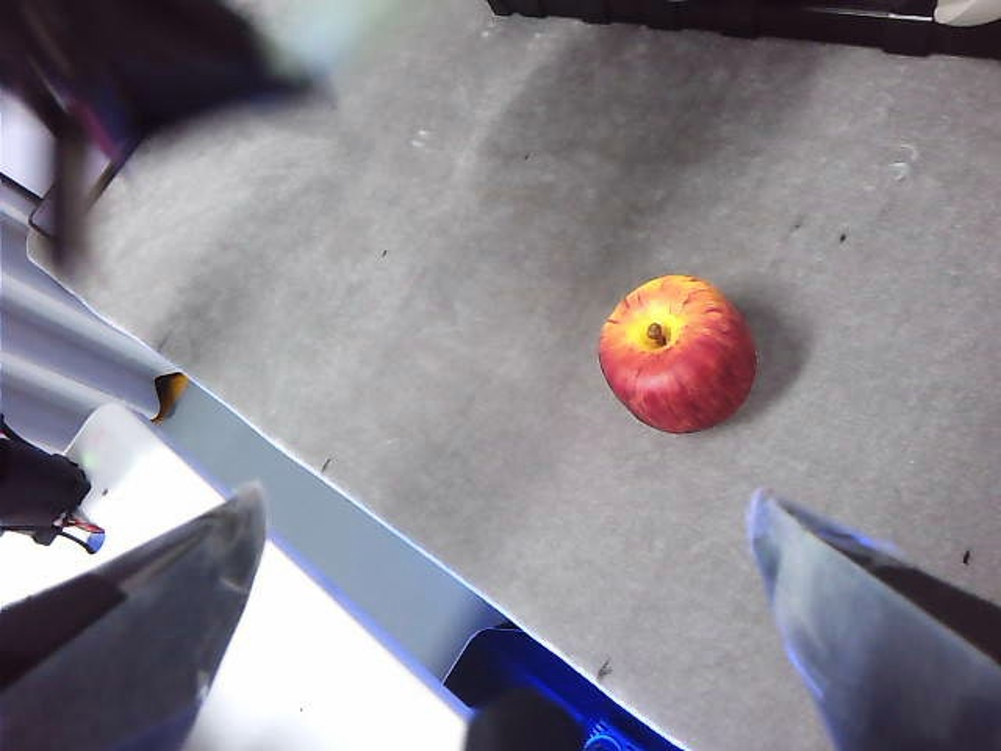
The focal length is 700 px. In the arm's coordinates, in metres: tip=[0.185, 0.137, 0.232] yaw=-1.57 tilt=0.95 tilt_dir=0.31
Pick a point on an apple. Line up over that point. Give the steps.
Apple: pixel (676, 348)
Where the gripper would land: (701, 664)
Error right in the picture: about 0.015 m (measured parallel to the ground, though from here the point appears left of the landing spot)
Error up in the picture: about 0.122 m
Picture right, in the arm's axes = (cos(yaw), sin(yaw)) = (cos(-1.57), sin(-1.57)) = (0.001, -1.000)
Picture up, in the arm's axes = (-sin(yaw), cos(yaw)) = (1.000, 0.001)
Move = error right * picture right + error up * picture up = 0.015 * (0.001, -1.000) + 0.122 * (1.000, 0.001) = (0.122, -0.015) m
New position = tip + move = (0.185, 0.137) + (0.122, -0.015) = (0.307, 0.122) m
Distance to move = sqrt(0.122^2 + (-0.015)^2) = 0.123 m
Lined up before the move (within 0.02 m)? 0.123 >= 0.02, so no
